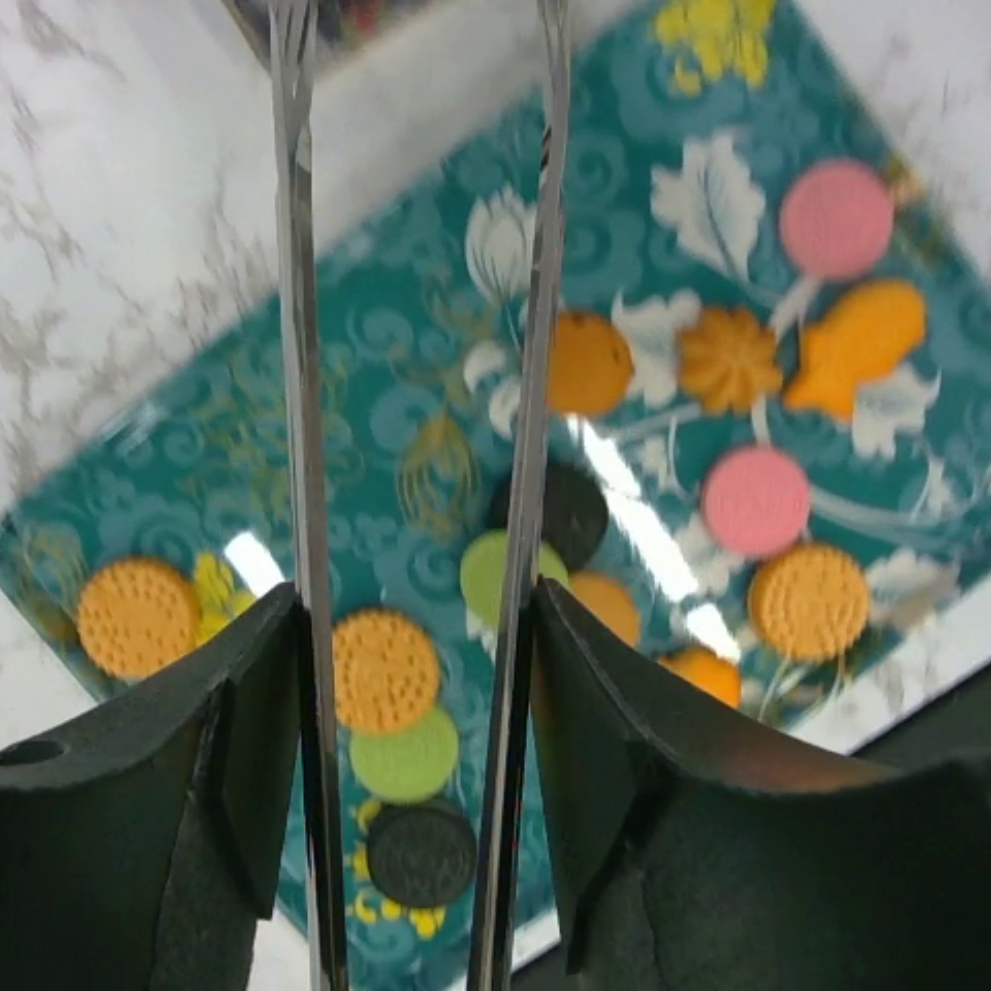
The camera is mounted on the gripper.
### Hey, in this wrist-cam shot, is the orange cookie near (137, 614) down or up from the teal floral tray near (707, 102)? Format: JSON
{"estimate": "down"}

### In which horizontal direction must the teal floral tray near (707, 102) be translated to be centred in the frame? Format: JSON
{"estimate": "left"}

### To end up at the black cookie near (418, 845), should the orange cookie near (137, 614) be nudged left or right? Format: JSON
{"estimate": "right"}

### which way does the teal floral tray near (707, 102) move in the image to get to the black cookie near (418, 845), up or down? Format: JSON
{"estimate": "down"}

